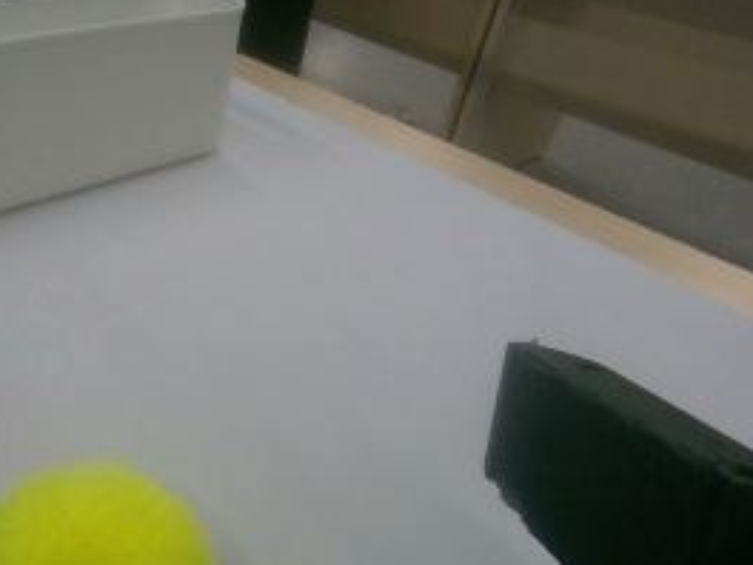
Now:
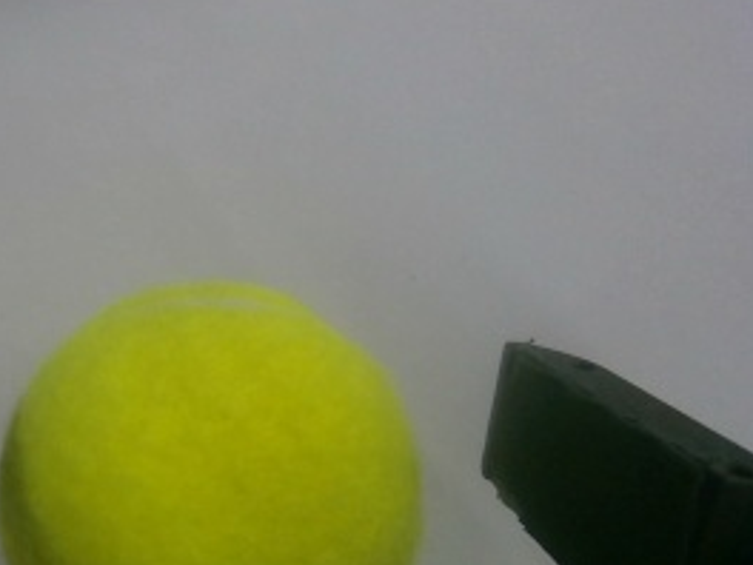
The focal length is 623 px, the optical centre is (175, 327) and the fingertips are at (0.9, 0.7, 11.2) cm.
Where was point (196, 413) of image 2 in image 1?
[61, 536]
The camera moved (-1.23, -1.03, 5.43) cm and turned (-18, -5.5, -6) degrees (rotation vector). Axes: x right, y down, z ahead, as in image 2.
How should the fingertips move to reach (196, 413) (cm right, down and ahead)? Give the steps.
Match in image 1: (61, 536)
Lens distortion: small
Corrected for the turn = (61, 536) rotated by (18, 5.5, 6) degrees = (116, 323)
Shift in y = 323 − 413 = -90 px
Pixels from centre = 323 − 327 = -4 px
Depth = (focal length × move down − pixels from centre × move ahead) / shift = (623 × (-1.03) − (-4) × 5.43) / (-90) = (-641.69 − (-21.72)) / (-90) = -619.97 / (-90) = 6.9 cm
Right of the camera = (x − centre x) × depth / focal length = (196 − 175) × 6.9 / 623 = 0.2 cm
Down from the camera = (y − centre y) × depth / focal length = (413 − 327) × 6.9 / 623 = 1.0 cm
Offset = (right, down, depth) − fingertips = (0.2, 1.0, 6.9) − (0.9, 0.7, 11.2) = (-0.7, 0.3, -4.3) cm
Between the fingers? maybe
